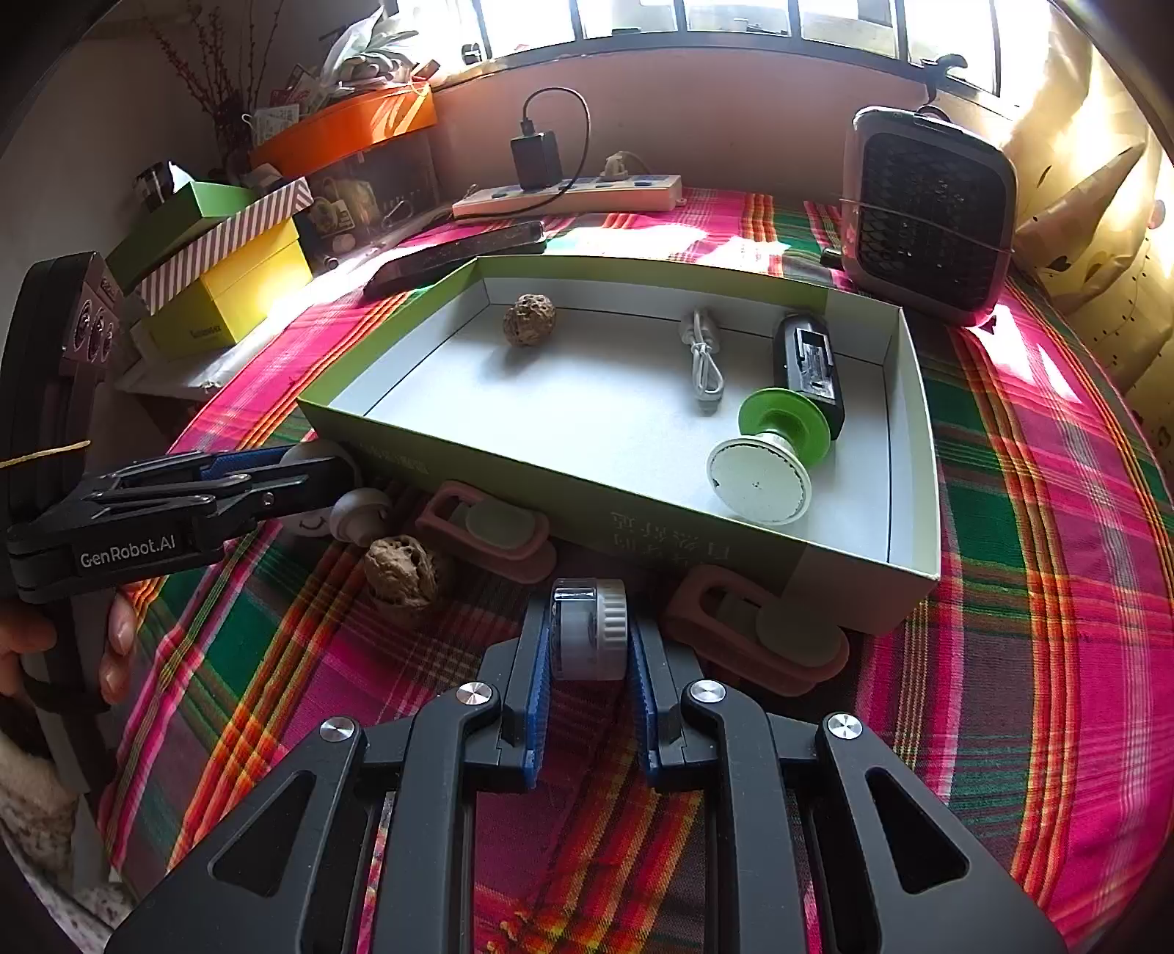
**Question:** Which direction, right or left, gets the green-edged white box at pixel x=472, y=475 over to the green-and-white spool?
**Answer:** Right

**Question:** If the green-and-white spool stays put, does the walnut need a nudge closer to the camera or farther from the camera to meet it?
**Answer:** Closer

**Question:** Which is it for the walnut to reach the small white cylinder: farther from the camera, or closer to it?
**Answer:** Closer

**Question:** In the camera view, which way is the walnut from the green-and-white spool: left or right?
**Answer:** Left

**Question:** With the camera as the reference point, is the walnut closer or farther than the green-edged white box at pixel x=472, y=475?
**Answer:** Farther

**Question:** On screen, must the walnut move down or up to reach the small white cylinder?
**Answer:** Down

**Question:** Going by the picture alone, is the small white cylinder up or down from the green-edged white box at pixel x=472, y=475? One word.
**Answer:** Down

**Question:** Imagine someone sliding the small white cylinder over to the green-and-white spool. Right or left, in the image?
**Answer:** Right

